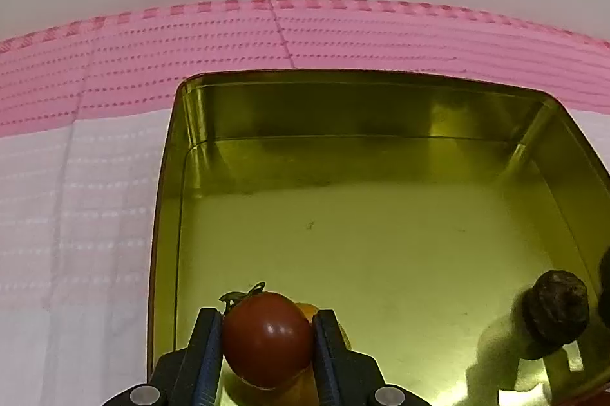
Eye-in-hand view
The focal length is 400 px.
Wider than 66 millimeters? I mean the small red tomato seen at [268, 338].
no
How far back from the lens is the small red tomato seen at [268, 338]? [millimeters] Leave out the unit.
107
